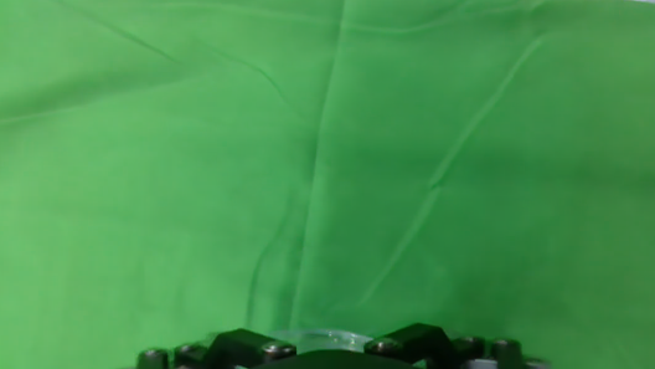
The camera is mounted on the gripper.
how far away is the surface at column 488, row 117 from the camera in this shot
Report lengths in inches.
10.1

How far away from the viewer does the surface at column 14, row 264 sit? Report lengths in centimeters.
28.8

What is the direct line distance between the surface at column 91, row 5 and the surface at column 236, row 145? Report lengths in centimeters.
9.6

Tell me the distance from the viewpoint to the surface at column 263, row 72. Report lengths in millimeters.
267

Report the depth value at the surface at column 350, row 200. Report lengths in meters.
0.267

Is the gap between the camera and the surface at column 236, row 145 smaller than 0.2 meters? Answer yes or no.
No

